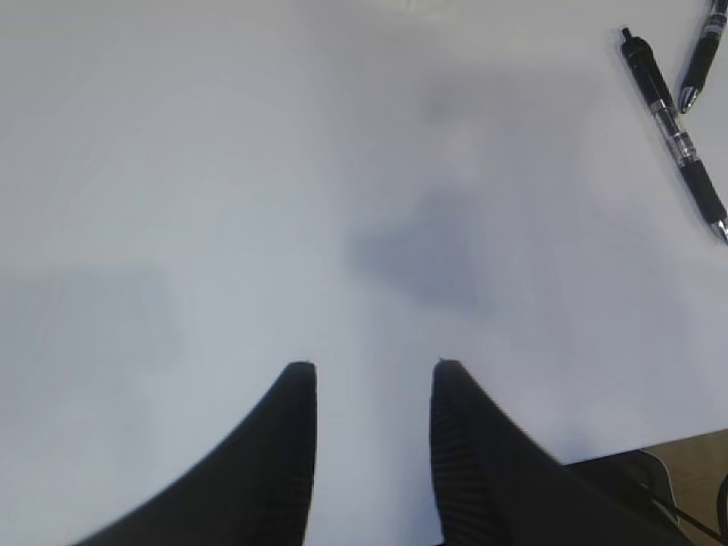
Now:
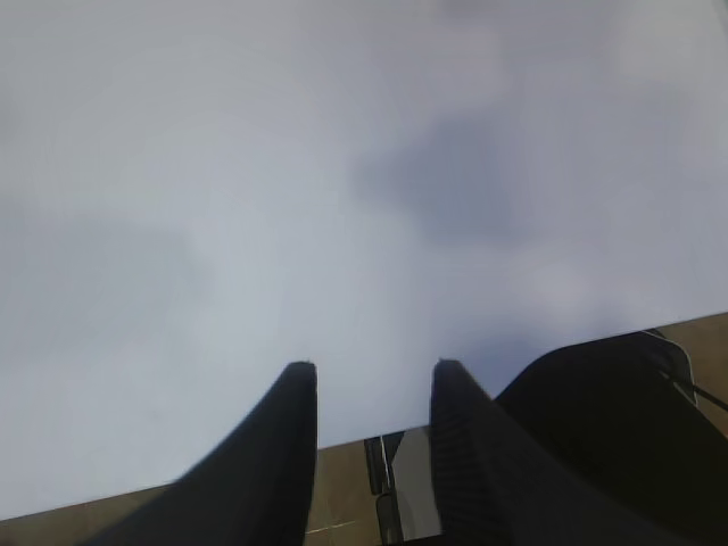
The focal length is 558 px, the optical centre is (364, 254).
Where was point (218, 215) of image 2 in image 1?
[204, 336]
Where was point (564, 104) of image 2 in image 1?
[528, 239]
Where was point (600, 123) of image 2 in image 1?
[561, 257]
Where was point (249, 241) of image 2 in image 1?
[232, 362]
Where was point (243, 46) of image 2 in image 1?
[238, 181]
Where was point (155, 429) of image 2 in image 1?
out of view
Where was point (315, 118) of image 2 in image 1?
[301, 247]
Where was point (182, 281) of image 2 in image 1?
[163, 401]
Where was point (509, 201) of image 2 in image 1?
[480, 327]
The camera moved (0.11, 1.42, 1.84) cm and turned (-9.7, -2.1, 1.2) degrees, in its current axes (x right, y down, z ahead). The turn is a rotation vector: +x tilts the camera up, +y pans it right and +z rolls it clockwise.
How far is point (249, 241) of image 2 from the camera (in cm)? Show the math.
Match in image 1: (232, 362)
Lens distortion: small
With the camera's turn undone = (232, 362) rotated by (9.7, 2.1, -1.2) degrees = (257, 268)
Parallax in y = 268 − 241 = 27 px
Pixels from centre = 268 − 254 = 14 px
Depth = (focal length × move down − pixels from centre × move ahead) / parallax = (558 × 1.42 − 14 × 1.84) / 27 = (792.36 − 25.76) / 27 = 766.6 / 27 = 28.4 cm
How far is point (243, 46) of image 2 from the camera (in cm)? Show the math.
Match in image 1: (238, 181)
Lens distortion: small
With the camera's turn undone = (238, 181) rotated by (9.7, 2.1, -1.2) degrees = (253, 85)
Parallax in y = 85 − 46 = 39 px
Pixels from centre = 85 − 254 = -169 px
Depth = (focal length × move down − pixels from centre × move ahead) / parallax = (558 × 1.42 − (-169) × 1.84) / 39 = (792.36 − (-310.96)) / 39 = 1103.32 / 39 = 28.3 cm
